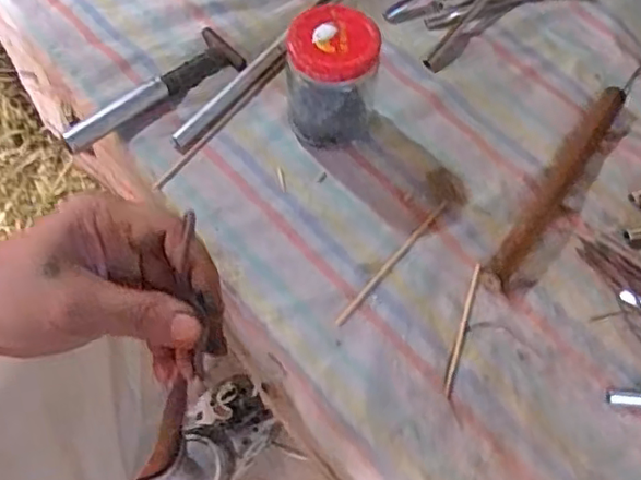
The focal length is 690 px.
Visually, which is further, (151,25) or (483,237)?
(151,25)

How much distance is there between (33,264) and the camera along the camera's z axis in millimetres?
319

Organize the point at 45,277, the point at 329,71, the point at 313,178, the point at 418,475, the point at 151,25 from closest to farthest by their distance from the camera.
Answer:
the point at 45,277
the point at 418,475
the point at 329,71
the point at 313,178
the point at 151,25

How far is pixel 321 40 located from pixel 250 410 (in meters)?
0.584

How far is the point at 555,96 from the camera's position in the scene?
22.84 inches

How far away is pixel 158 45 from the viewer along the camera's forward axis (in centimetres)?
58.6

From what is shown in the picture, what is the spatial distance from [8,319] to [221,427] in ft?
2.070

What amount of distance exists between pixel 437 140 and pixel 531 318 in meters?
0.167

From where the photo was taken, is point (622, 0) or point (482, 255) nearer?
point (482, 255)

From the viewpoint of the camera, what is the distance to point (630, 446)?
43.8 cm

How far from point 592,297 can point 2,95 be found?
0.868 metres

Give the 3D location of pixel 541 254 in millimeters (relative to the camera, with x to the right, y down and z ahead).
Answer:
(163, 11, 507)

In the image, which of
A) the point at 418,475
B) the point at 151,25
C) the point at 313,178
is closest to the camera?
the point at 418,475

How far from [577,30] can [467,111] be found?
0.137 metres

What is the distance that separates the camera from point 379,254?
0.503m

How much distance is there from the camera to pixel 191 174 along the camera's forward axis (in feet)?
1.723

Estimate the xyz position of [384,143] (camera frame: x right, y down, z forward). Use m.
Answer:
(0.052, -0.077, 0.549)

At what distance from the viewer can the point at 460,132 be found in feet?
1.854

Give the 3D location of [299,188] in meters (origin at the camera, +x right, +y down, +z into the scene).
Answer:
(-0.016, -0.040, 0.533)

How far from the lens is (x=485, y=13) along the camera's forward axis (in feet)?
2.023

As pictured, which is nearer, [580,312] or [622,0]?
[580,312]

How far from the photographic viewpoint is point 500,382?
1.504ft

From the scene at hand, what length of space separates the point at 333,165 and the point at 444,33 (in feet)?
0.575
